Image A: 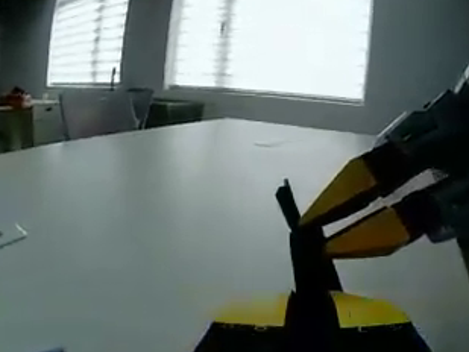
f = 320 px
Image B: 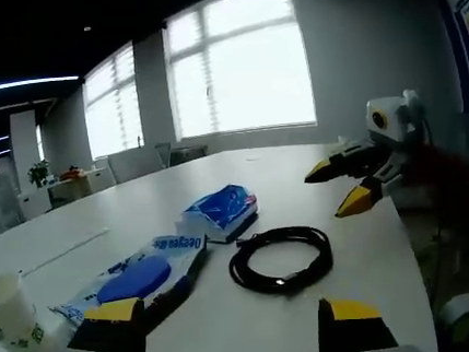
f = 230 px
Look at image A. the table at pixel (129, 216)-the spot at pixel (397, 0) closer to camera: the table at pixel (129, 216)
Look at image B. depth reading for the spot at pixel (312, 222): 0.36 metres
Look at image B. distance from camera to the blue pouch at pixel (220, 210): 0.38 metres
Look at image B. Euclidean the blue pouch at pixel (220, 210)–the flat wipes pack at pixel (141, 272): 0.17 metres
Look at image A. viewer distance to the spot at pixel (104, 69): 3.27 metres
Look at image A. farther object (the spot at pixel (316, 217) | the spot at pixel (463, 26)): the spot at pixel (463, 26)
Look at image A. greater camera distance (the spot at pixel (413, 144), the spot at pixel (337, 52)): the spot at pixel (337, 52)
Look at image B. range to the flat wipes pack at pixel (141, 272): 0.25 metres
